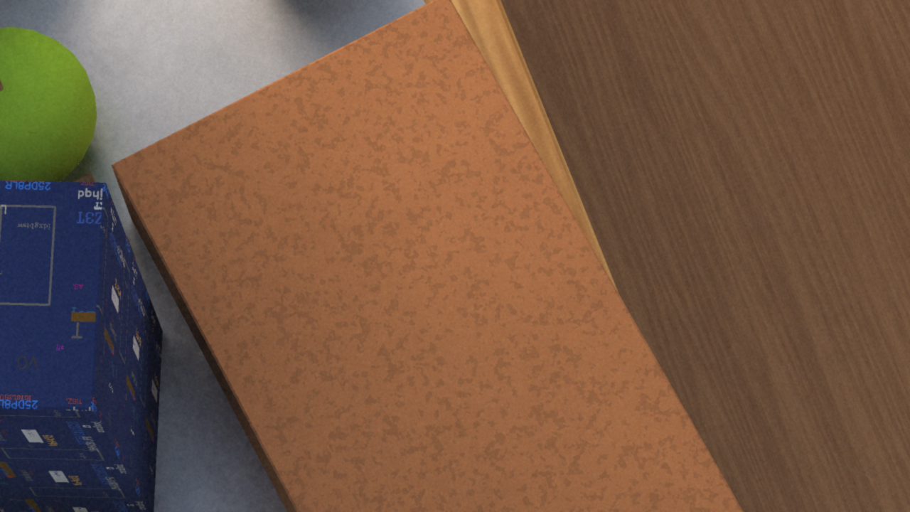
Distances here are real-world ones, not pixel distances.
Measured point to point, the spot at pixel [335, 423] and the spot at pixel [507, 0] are 1.08 m apart.
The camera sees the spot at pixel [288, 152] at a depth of 1.12 m.
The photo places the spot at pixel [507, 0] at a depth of 2.14 m.
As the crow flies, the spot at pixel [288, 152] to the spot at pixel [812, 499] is 1.00 m.
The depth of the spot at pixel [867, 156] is 2.11 m.
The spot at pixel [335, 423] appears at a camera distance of 1.09 m.
